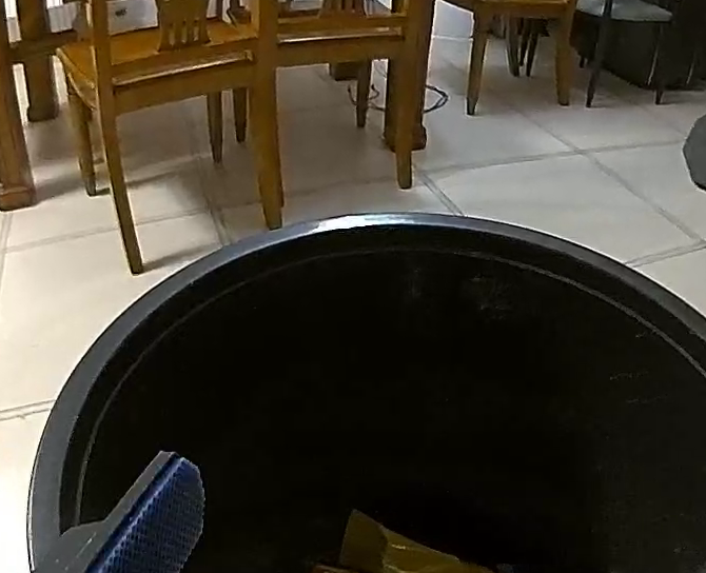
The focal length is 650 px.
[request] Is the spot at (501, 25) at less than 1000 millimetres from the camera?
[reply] No
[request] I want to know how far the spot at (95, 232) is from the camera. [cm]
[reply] Approximately 178.8 centimetres
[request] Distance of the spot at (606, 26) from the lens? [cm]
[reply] Approximately 255.8 centimetres
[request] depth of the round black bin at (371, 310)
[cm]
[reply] Approximately 34.3 centimetres
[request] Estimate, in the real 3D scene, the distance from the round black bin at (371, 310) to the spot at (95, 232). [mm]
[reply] Approximately 1643 millimetres
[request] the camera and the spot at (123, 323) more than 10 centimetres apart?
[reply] Yes
